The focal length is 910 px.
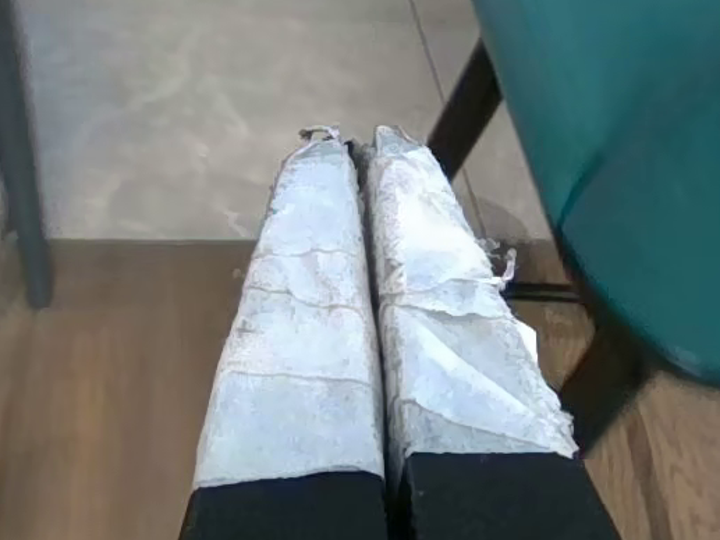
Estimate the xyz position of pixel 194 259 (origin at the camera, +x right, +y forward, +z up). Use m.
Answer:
(-0.199, 1.073, 0.013)

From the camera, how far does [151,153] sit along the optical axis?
1.170 meters

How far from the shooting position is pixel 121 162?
1152mm

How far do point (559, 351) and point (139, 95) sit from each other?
2.128ft

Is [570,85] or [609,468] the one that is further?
[609,468]

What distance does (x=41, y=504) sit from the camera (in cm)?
88.2

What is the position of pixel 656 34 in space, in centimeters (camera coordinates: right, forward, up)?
(14.5, 45.4, 11.7)

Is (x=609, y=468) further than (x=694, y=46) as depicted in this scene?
Yes

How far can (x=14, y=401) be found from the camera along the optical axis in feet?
3.066

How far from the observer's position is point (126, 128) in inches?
46.62

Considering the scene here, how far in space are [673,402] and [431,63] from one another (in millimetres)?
593

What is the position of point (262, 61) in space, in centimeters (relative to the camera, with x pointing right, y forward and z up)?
(-14.3, 130.1, 30.5)

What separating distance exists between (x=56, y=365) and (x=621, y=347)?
0.691 m

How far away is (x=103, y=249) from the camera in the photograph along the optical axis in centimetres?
105.6

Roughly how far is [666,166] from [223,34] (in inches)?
41.98

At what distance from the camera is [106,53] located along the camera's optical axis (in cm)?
126.0

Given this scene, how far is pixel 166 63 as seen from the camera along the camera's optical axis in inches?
49.97

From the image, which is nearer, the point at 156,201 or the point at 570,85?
the point at 570,85

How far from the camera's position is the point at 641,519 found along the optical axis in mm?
992

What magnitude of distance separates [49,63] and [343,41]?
43.5 centimetres

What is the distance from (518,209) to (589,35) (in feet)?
2.522
